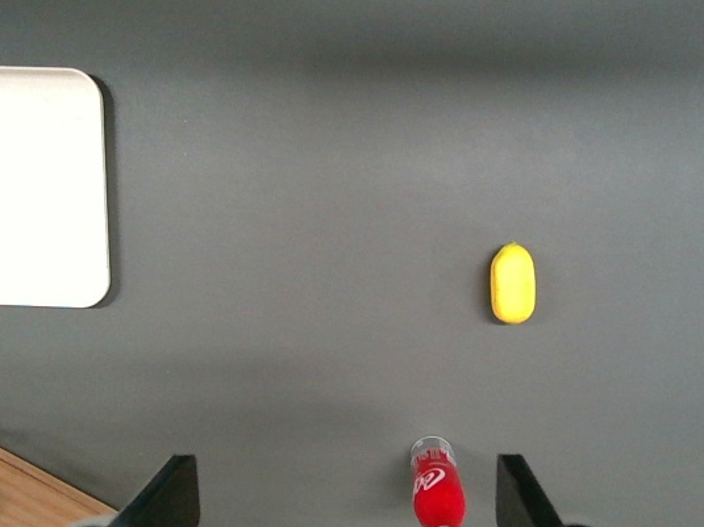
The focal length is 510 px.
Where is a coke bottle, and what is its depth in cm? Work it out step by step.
Position in the image: (438, 504)
Edges: (413, 506), (465, 498)
Span in pixels = sqrt((465 - 413)**2 + (506 - 498)**2) = 53 px
Real span ~ 5.2 cm
Distance = focal length * real span / span in pixels = 510 * 5.2 / 53 = 50.0 cm
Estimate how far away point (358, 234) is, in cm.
58.0
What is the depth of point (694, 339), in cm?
59.1
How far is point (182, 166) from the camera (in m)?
0.573
